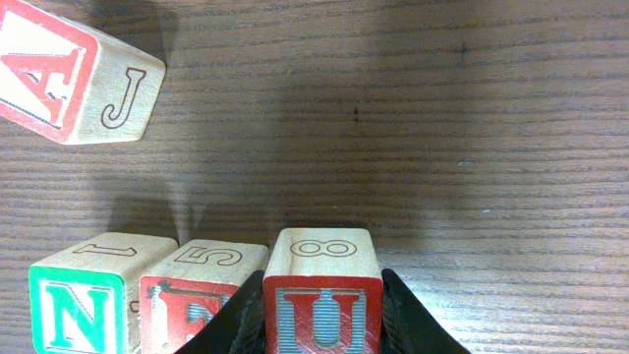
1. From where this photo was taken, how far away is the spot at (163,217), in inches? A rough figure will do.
It's roughly 5 in from the lens.
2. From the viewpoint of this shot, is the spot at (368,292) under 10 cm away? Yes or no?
Yes
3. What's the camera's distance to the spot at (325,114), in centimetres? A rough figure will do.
11 cm or so.
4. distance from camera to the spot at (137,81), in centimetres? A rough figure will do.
The spot at (137,81) sits about 10 cm away.
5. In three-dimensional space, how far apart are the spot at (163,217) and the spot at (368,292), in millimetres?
Roughly 80 mm in a straight line.
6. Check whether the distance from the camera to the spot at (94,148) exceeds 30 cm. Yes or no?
No
